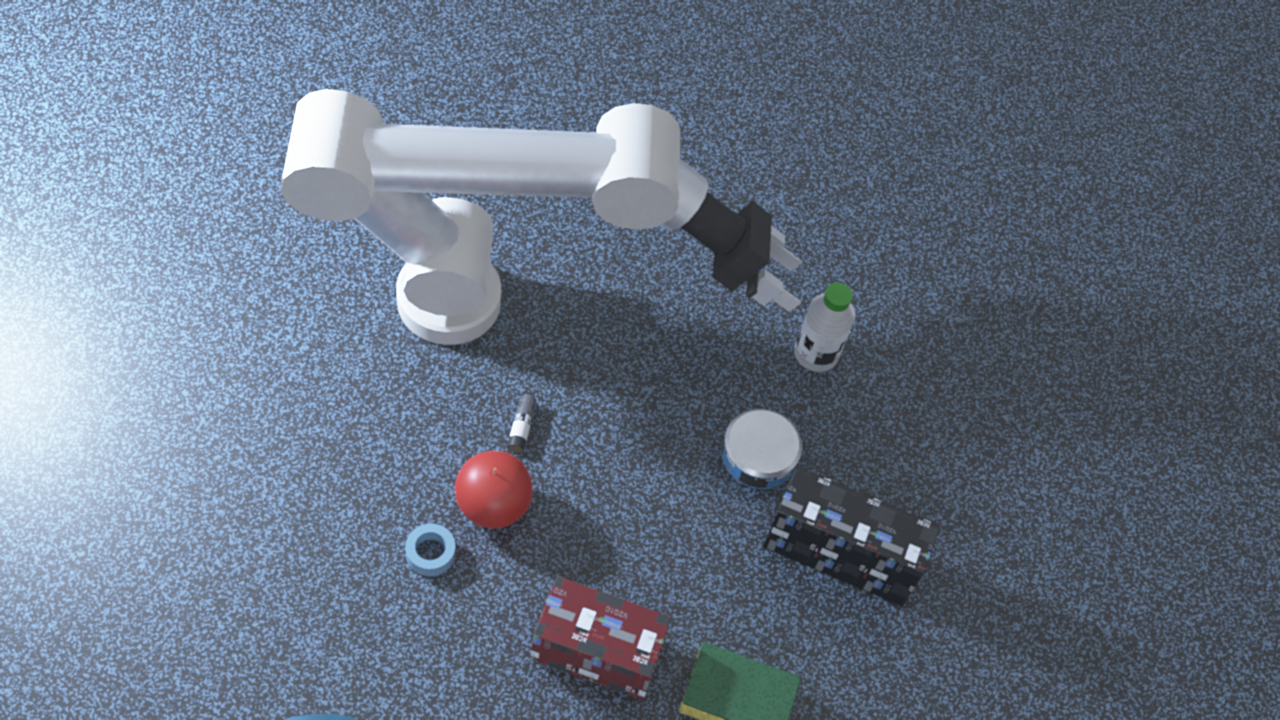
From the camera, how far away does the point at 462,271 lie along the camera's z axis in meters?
1.636

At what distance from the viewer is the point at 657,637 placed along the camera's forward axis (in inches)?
59.57

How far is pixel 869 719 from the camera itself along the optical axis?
1.563 m

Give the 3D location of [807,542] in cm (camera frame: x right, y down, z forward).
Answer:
(17.4, 19.0, 160.1)

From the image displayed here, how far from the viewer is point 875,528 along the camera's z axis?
1.574 m

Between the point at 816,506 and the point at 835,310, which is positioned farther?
the point at 835,310

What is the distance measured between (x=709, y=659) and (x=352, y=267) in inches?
24.34

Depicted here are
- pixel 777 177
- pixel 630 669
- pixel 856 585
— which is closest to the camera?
pixel 630 669

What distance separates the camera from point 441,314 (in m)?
1.701

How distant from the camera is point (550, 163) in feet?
5.128

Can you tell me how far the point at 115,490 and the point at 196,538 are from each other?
103 mm

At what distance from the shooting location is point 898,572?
1574mm

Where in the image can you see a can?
(761, 448)

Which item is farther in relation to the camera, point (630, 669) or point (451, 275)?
point (451, 275)

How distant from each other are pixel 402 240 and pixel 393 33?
0.469 metres

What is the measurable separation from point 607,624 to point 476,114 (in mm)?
714

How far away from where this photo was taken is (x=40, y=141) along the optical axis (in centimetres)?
182.7

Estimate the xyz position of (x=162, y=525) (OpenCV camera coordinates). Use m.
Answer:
(-0.494, 0.171, 1.593)
